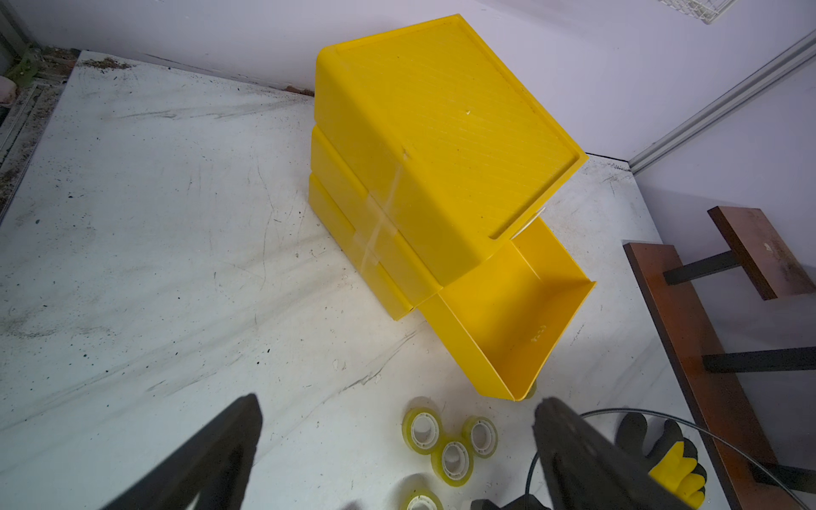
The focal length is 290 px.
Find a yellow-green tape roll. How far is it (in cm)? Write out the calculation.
Pixel: (451, 457)
Edge pixels: (431, 462), (473, 462)
Size in pixels = 473 - 431 = 42 px
Physical size ~ 5.2 cm
Depth = focal length * physical size / size in pixels = 290 * 5.2 / 42 = 35.9 cm
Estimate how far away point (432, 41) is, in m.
0.28
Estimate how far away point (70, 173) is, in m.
0.34
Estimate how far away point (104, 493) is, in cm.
25.4
